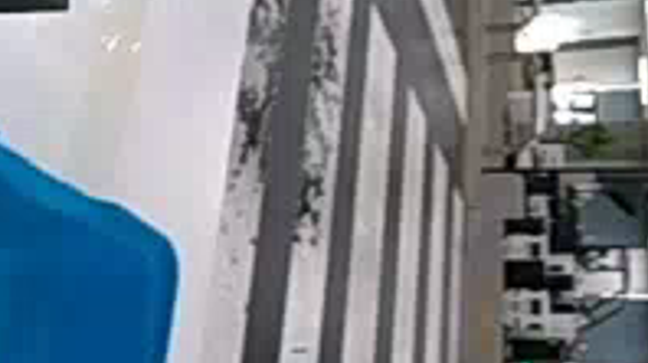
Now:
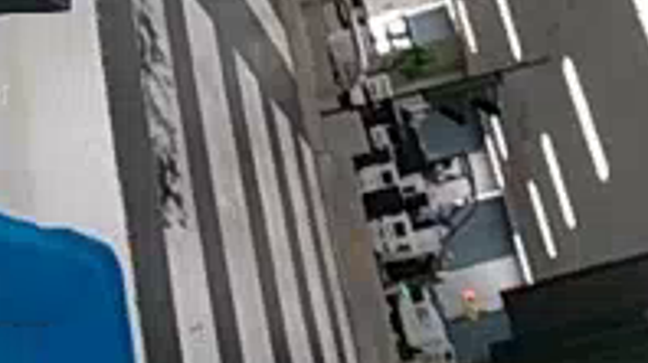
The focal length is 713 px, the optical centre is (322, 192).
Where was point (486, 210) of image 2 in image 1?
[633, 312]
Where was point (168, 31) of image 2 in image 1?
[348, 51]
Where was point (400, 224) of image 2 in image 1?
[538, 301]
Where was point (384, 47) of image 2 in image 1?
[564, 118]
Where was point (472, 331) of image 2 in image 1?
out of view
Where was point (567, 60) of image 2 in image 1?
out of view
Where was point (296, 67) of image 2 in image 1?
[468, 116]
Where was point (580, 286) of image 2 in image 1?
out of view
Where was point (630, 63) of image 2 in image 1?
out of view
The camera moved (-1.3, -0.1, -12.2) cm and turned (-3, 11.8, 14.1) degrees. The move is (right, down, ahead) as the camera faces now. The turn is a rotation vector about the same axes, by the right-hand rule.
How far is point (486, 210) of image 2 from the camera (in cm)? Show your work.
In image 1: (633, 312)
Lens distortion: small
Corrected for the turn = (633, 312) rotated by (3, -11.8, -14.1) degrees = (484, 211)
Disparity in x = 484 - 486 = -2 px, too small to triangulate
Depth by eye ≈ 957.8 cm
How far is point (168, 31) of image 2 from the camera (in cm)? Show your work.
In image 1: (348, 51)
Lens distortion: small
Corrected for the turn = (348, 51) rotated by (3, -11.8, -14.1) degrees = (160, 25)
Disparity in x = 160 - 168 = -8 px, too small to triangulate
Depth by eye ≈ 358.5 cm
